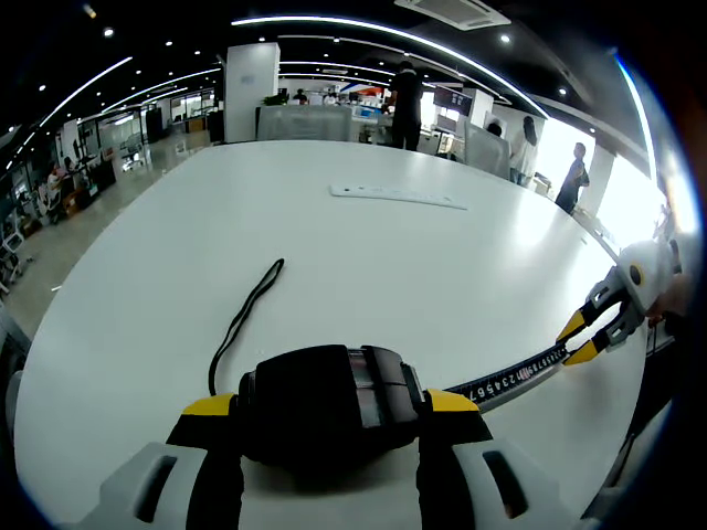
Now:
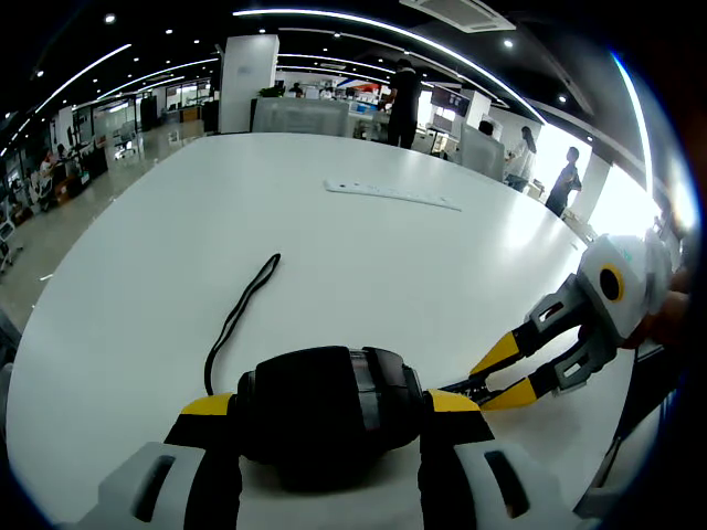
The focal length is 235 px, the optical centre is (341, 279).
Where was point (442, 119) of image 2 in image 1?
[446, 120]
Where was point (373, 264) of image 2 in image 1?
[379, 266]
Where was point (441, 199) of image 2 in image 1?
[447, 199]
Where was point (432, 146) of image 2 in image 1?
[438, 147]
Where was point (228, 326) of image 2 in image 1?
[232, 331]
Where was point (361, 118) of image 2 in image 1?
[366, 122]
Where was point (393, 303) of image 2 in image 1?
[399, 304]
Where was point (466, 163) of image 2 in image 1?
[472, 163]
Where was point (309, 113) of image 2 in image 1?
[313, 119]
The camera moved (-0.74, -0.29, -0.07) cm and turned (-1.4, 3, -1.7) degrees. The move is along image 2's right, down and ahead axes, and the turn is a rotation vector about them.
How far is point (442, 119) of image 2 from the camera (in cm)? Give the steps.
Match in image 1: (446, 120)
Lens distortion: too large to triangulate
Depth ≈ 299.7 cm
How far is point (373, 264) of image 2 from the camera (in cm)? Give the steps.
Match in image 1: (379, 266)
Lens distortion: small
With the camera's turn undone = (379, 266) rotated by (1.4, -3, 1.7) degrees = (367, 261)
Disparity in x = 367 - 373 = -6 px, too small to triangulate
Depth ≈ 25.6 cm
